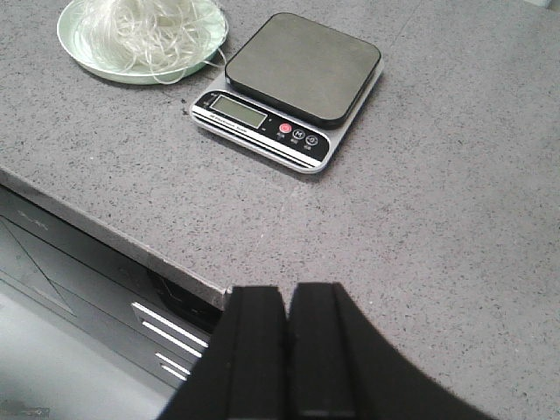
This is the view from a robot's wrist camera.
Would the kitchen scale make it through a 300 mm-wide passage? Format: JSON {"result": true}
